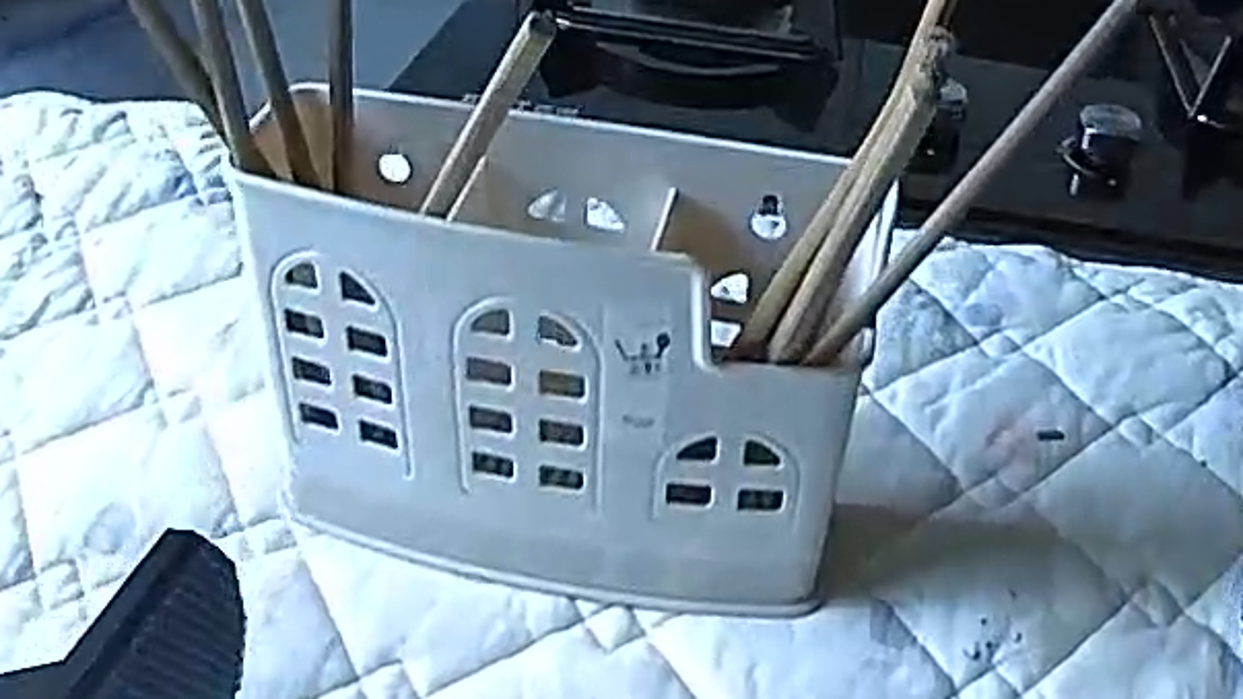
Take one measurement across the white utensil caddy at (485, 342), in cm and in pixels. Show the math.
Real size ≈ 18.3 cm
Endpoints: (260, 308), (853, 398)
Size in the image = sqrt((853 - 260)^2 + (398 - 308)^2) = 600 px
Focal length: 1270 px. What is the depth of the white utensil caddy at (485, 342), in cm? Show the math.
Depth = focal length * real size / size in the image = 1270 * 18.3 / 600 = 38.7 cm
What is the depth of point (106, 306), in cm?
50.9
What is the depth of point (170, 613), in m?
0.095
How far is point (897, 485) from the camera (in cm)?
46.8
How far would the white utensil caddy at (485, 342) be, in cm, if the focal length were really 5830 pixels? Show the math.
Depth = focal length * real size / size in the image = 5830 * 18.3 / 600 = 177.8 cm
